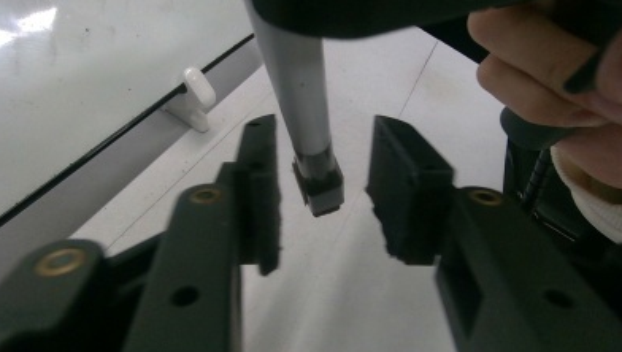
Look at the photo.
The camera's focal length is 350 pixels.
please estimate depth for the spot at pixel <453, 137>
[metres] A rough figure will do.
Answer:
roughly 0.31 m
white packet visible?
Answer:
nope
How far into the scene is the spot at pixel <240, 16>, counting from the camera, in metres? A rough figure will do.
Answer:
roughly 0.23 m
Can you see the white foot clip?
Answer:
yep
